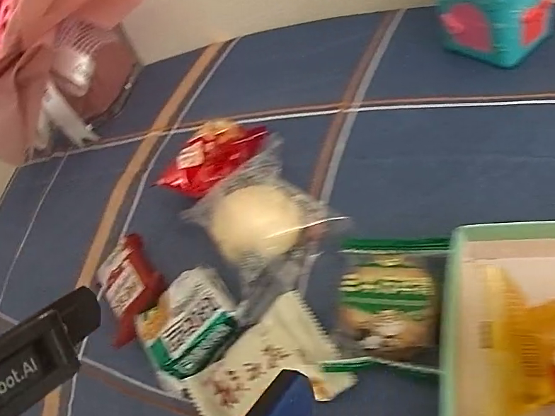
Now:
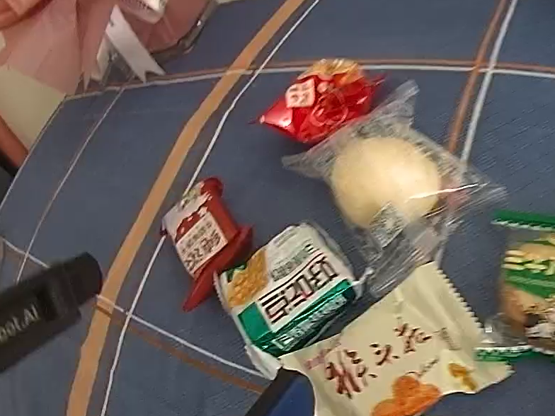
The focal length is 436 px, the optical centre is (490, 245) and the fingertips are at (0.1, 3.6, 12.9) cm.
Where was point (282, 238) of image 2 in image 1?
[180, 280]
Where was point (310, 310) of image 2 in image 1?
[199, 339]
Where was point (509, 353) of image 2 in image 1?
[350, 364]
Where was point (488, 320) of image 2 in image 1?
[333, 336]
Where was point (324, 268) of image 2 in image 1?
[209, 303]
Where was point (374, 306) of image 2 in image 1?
[249, 331]
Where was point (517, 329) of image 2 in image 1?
[353, 342]
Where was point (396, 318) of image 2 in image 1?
[263, 340]
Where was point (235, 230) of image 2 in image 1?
[149, 278]
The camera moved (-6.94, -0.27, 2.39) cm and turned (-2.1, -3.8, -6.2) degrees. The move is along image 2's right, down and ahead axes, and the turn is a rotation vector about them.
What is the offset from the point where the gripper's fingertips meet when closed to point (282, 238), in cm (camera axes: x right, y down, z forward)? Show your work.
In image 1: (180, 280)
Lens distortion: too large to triangulate
Depth by eye ≈ 20.5 cm
Right of the camera ≈ -10.6 cm
Down from the camera ≈ -0.4 cm
Offset = (right, down, depth) − fingertips = (-10.6, -0.4, 20.5) − (0.1, 3.6, 12.9) = (-10.7, -4.0, 7.6) cm
Between the fingers? no
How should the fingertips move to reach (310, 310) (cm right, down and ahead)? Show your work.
In image 1: (199, 339)
Lens distortion: too large to triangulate
Depth by eye ≈ 18.8 cm
Right of the camera ≈ -8.3 cm
Down from the camera ≈ 3.0 cm
Offset = (right, down, depth) − fingertips = (-8.3, 3.0, 18.8) − (0.1, 3.6, 12.9) = (-8.4, -0.6, 5.9) cm
Between the fingers? no
